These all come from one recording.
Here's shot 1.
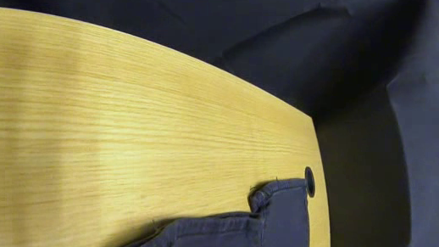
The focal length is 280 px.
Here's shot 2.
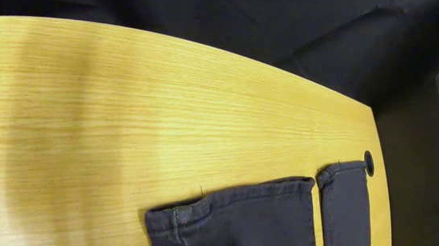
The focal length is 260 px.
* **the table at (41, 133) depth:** 11.4 cm
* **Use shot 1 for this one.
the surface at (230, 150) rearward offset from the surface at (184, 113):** 3.9 cm
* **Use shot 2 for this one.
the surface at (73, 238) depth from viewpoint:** 10.5 cm
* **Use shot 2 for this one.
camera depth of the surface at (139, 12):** 63.3 cm
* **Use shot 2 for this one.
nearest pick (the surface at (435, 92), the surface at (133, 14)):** the surface at (435, 92)
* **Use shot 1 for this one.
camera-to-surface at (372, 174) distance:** 49.3 cm
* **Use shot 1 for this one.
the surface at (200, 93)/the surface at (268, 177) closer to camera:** the surface at (200, 93)
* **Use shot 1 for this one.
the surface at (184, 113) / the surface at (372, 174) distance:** 46.4 cm
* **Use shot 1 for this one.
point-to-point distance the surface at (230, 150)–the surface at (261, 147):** 7.1 cm
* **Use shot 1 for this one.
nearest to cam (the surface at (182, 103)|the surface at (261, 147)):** the surface at (182, 103)
